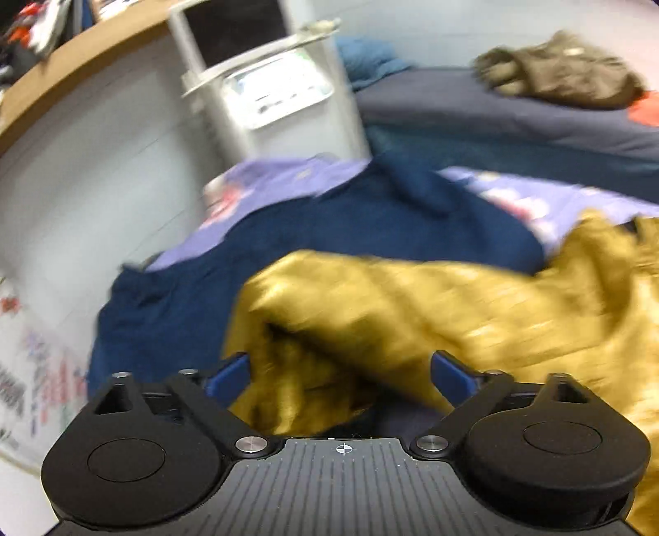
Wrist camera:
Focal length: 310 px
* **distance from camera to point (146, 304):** 16.5 inches
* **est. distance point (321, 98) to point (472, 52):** 44.6 inches
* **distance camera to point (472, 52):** 47.5 inches
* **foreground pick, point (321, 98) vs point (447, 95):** Point (321, 98)
